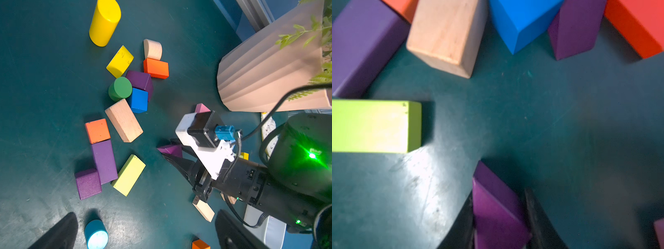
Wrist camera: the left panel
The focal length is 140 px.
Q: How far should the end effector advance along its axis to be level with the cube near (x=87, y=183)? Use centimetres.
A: 8.0 cm
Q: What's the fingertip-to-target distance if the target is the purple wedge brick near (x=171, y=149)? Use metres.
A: 0.180 m
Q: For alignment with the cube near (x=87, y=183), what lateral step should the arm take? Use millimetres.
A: 78 mm to the left
